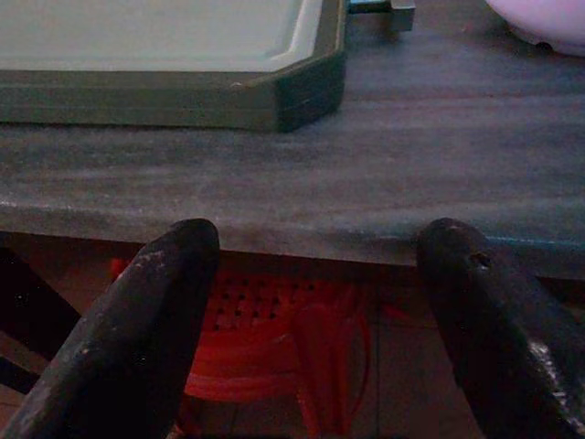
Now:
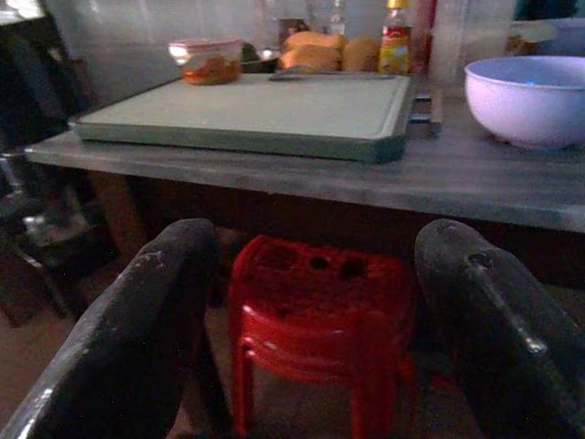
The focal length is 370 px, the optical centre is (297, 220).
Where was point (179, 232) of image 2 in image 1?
on the gripper
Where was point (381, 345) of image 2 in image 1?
[327, 345]
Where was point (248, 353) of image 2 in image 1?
hidden
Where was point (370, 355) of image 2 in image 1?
[314, 357]
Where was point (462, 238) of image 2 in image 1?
on the gripper
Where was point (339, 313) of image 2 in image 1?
[265, 316]
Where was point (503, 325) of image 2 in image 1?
on the gripper
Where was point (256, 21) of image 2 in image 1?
out of view
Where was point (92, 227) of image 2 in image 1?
out of view
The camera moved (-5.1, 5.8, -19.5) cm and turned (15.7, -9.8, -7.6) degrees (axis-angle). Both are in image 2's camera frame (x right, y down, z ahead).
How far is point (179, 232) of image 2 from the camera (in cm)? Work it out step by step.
In image 1: it moves with the camera, so can't triangulate
Depth by eye ≈ 8.2 cm
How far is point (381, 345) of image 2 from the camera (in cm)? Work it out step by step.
In image 1: (327, 345)
Lens distortion: small
Without the rotation = (327, 345) rotated by (-15.7, 9.8, 7.6) degrees = (374, 487)
Parallax in y = 487 - 345 = 142 px
Pixels from centre = 487 - 220 = 267 px
Depth = (focal length · move down - pixels from centre · move ahead) / parallax = (370 · 5.8 - 267 · (-19.5)) / 142 = (2146 - (-5206.5)) / 142 = 7352.5 / 142 = 51.8 cm
